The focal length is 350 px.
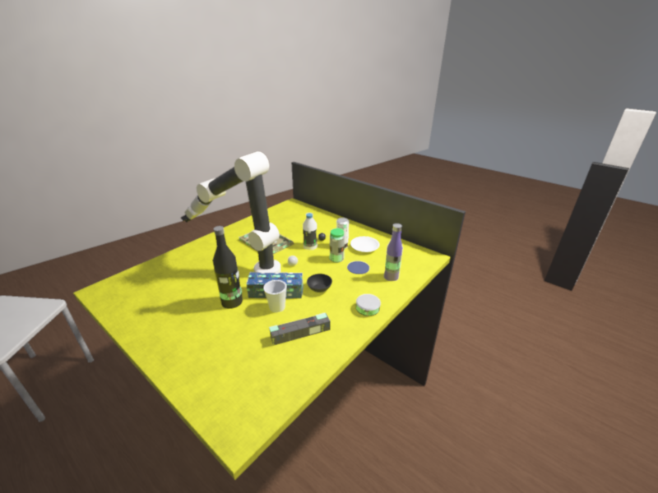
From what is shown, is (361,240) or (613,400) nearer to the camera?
(361,240)

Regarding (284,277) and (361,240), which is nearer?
(284,277)

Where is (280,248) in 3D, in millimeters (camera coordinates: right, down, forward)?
(-213, 9, 1547)

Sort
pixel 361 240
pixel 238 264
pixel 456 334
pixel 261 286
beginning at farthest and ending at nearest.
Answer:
pixel 456 334 > pixel 361 240 > pixel 238 264 > pixel 261 286

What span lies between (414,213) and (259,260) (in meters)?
0.714

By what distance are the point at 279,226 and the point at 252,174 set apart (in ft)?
1.997

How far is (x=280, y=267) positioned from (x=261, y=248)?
142 mm

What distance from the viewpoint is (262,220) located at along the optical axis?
126.2 cm

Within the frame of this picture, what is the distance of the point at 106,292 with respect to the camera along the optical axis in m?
1.300

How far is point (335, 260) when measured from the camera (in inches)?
57.55

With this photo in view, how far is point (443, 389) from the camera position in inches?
77.55

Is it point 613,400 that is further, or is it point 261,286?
point 613,400

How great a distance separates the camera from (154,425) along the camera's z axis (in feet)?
5.864

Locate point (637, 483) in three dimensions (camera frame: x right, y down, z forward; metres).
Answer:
(1.376, 1.060, 1.564)

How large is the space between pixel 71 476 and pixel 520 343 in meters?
2.530

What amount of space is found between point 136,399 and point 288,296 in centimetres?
128.5

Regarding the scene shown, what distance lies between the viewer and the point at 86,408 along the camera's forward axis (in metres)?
1.864

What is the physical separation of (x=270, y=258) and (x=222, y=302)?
0.803ft

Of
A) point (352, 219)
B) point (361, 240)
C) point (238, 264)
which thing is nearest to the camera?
point (238, 264)

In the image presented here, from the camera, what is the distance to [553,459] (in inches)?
64.96

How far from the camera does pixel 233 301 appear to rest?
1215 millimetres

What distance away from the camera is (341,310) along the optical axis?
1.224 metres

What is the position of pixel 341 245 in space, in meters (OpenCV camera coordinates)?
(0.052, -0.005, 1.429)
